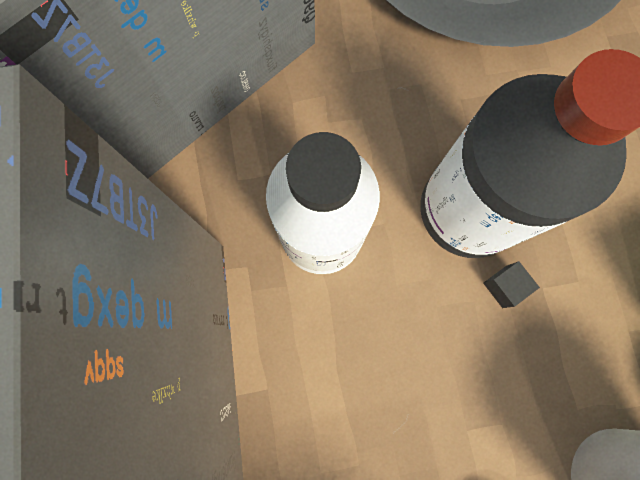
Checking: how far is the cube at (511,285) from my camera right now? 287 mm
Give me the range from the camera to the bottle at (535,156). 187 mm
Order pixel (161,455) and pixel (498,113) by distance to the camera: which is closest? Pixel (161,455)
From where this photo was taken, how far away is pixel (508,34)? 320 mm
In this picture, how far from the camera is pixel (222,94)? 304 mm
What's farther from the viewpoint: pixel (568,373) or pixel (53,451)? Pixel (568,373)
